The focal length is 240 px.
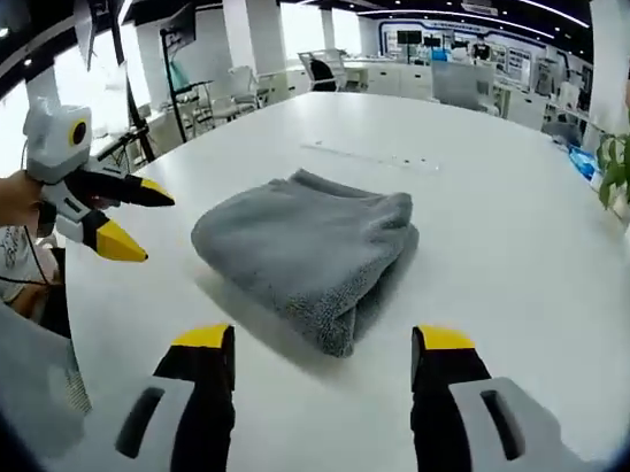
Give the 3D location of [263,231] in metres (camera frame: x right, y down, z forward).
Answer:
(-0.049, -0.004, 0.232)

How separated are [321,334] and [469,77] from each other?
2475 millimetres

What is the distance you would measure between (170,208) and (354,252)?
1.168 feet

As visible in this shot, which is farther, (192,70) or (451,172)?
(192,70)

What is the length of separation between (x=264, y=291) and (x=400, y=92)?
8.994 ft

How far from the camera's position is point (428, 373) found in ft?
0.23

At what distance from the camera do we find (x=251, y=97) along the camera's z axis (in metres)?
2.81

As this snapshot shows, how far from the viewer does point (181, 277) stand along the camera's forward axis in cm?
26.1

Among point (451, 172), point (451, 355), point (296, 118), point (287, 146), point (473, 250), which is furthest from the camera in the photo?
point (296, 118)

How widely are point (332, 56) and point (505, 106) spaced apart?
1.99 m

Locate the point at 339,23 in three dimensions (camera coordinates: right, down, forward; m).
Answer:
(0.643, -5.560, 4.528)

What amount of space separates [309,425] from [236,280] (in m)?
0.14

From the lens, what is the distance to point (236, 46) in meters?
3.24

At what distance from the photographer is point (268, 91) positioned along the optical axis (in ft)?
11.27

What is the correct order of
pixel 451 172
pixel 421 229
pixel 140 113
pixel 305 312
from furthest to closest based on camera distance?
1. pixel 140 113
2. pixel 451 172
3. pixel 421 229
4. pixel 305 312

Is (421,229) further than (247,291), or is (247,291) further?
(421,229)

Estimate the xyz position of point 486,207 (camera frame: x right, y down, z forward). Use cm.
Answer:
(24.9, -3.8, 28.6)

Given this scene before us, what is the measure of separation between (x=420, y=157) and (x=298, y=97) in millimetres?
796

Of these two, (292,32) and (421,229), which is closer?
(421,229)

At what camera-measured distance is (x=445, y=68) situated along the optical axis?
5.181 ft

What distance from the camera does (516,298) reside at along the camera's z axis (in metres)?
0.18

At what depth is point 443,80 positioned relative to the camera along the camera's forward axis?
1633 millimetres

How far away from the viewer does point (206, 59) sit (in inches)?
134.49
